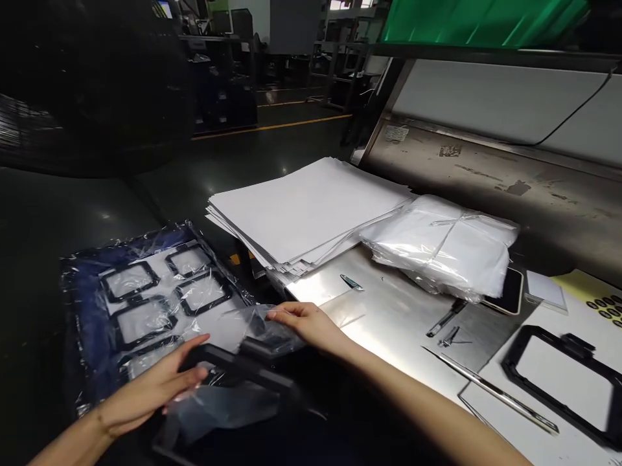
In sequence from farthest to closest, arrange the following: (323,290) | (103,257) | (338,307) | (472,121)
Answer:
1. (103,257)
2. (472,121)
3. (323,290)
4. (338,307)

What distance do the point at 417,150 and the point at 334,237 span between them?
0.426 m

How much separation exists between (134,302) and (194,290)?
17.2 centimetres

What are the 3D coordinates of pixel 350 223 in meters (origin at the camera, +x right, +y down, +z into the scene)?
(0.092, -0.032, 0.521)

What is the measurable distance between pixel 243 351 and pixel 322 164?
721 millimetres

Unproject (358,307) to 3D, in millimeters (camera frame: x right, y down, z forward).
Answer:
(87, 186, 411)

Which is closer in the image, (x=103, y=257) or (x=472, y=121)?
(x=472, y=121)

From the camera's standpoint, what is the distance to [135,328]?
0.503 metres

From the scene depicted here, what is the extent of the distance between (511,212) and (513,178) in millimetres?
120

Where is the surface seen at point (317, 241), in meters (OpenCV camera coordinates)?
(0.011, 0.025, 0.460)

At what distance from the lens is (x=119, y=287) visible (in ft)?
1.809

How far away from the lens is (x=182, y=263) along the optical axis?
0.649 metres

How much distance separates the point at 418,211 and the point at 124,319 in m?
0.871

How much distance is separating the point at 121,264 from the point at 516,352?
100.7 centimetres

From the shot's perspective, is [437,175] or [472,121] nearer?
[472,121]

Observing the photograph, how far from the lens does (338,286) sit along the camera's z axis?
17.18 inches

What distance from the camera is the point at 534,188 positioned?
20.67 inches

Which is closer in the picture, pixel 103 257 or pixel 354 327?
pixel 354 327

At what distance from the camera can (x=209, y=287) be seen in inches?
23.82

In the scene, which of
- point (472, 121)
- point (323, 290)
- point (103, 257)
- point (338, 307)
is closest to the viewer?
point (338, 307)

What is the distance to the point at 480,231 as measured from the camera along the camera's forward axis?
1.633 ft

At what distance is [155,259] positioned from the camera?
64.9 centimetres

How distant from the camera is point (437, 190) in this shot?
2.162 ft
